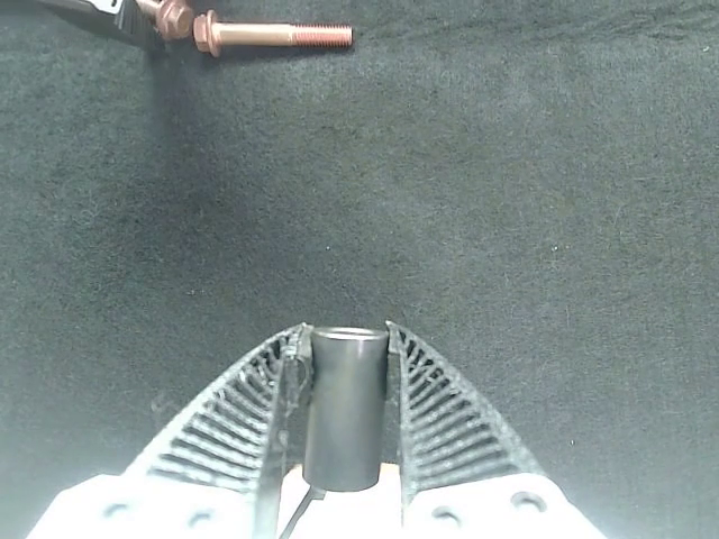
Taking its longest dimension, the dark sleeve measures about 3.9 centimeters.
A gripper closing on the dark sleeve needs an opening of about 1.8 centimeters.
